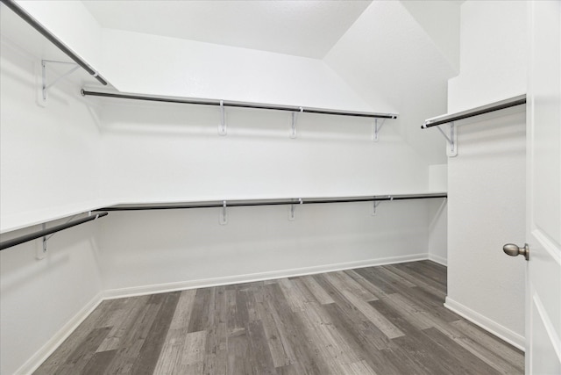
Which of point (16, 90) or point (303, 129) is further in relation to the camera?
point (303, 129)

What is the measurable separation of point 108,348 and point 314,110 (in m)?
2.24

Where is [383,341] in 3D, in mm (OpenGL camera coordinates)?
(626, -932, -1456)

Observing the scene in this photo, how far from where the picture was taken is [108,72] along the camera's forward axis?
76.4 inches

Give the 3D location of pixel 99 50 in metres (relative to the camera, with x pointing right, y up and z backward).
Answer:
(-1.42, 1.07, -1.88)

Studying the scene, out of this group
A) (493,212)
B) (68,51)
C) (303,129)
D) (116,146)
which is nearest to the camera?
(68,51)

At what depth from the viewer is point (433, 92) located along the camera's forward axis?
79.4 inches

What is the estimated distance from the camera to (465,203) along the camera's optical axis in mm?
1695

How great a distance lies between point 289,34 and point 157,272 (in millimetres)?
2338

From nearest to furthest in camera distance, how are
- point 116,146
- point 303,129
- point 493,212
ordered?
point 493,212, point 116,146, point 303,129

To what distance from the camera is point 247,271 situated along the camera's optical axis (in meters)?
2.31

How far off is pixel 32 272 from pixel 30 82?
1.01m

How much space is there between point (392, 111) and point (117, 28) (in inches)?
102

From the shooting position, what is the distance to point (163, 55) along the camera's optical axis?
2031 mm

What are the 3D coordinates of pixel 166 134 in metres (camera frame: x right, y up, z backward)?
(-0.99, 0.45, -2.07)

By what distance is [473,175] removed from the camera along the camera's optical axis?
1641 millimetres

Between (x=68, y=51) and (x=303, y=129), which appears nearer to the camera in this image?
(x=68, y=51)

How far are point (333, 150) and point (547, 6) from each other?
1.99 meters

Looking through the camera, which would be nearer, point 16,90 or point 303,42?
point 16,90

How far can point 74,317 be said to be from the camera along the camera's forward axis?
161 cm

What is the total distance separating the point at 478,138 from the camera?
5.32 ft

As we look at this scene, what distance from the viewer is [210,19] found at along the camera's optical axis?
5.98ft

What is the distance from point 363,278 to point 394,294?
13.7 inches
